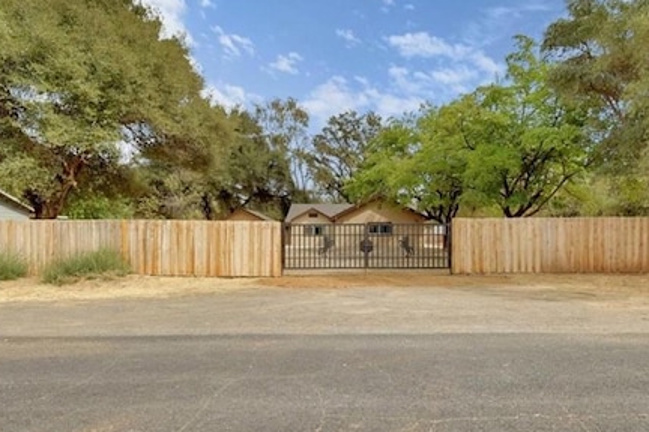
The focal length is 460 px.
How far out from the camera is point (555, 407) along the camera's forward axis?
3.25 metres

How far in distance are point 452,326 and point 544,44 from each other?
10.7 meters

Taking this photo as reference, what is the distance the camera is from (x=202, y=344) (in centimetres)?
548

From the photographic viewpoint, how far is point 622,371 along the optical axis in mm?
3982

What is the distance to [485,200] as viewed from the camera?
1813cm

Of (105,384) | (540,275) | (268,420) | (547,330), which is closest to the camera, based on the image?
(268,420)

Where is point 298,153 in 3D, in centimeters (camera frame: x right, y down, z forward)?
(-221, -552, 4214)

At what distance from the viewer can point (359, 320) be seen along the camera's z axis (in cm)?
671

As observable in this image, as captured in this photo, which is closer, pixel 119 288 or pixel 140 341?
pixel 140 341

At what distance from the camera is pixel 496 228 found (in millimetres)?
12570

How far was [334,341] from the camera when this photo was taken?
5440 millimetres

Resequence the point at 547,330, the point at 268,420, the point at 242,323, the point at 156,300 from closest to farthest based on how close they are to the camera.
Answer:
the point at 268,420 → the point at 547,330 → the point at 242,323 → the point at 156,300

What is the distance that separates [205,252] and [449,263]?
674 centimetres

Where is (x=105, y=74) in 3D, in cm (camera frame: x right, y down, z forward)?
(-608, -396, 1382)

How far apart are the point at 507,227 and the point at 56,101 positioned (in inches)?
512

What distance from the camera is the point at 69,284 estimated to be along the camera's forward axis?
427 inches

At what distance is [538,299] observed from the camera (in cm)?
826

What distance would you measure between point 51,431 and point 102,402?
0.50 m

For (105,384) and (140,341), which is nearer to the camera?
(105,384)

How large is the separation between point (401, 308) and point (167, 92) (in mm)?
11588

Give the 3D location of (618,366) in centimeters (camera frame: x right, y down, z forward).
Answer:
(279, 143, 412)

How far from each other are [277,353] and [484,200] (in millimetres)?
15019

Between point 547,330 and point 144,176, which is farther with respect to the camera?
point 144,176
